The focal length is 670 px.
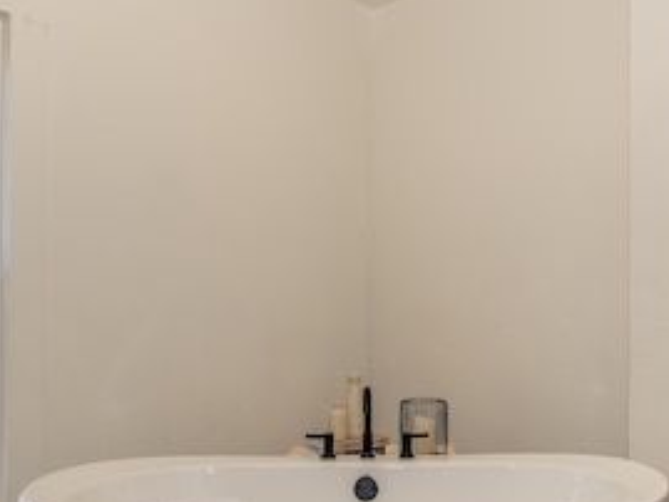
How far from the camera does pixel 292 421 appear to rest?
2.69 metres

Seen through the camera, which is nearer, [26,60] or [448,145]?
[26,60]

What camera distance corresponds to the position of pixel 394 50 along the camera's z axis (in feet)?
9.88

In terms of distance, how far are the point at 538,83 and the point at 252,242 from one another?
123 cm

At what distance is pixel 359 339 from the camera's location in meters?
2.93

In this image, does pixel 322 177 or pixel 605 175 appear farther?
pixel 322 177

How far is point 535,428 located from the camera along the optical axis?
234cm

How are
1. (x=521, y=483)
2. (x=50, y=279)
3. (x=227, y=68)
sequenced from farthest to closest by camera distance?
1. (x=227, y=68)
2. (x=50, y=279)
3. (x=521, y=483)

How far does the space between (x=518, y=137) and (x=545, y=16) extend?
46 cm

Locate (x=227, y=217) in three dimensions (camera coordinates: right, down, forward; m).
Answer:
(-0.35, -0.11, 2.59)

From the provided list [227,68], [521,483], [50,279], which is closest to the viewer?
[521,483]

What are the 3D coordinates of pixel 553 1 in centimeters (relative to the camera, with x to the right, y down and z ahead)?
(83, -93, 245)

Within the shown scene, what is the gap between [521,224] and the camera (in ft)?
8.07

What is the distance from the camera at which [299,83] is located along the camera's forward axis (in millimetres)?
2852

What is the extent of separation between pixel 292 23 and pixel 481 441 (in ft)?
5.97

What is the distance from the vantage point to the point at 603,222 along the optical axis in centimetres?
221

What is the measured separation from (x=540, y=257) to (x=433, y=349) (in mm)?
614

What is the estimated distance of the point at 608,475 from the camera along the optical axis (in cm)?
160

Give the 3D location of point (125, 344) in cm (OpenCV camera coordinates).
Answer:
(-63, 31, 232)

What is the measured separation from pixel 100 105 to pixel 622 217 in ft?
5.61

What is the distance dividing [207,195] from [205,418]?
787 mm

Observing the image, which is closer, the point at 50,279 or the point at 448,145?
the point at 50,279

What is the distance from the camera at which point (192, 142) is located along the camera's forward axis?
8.29ft
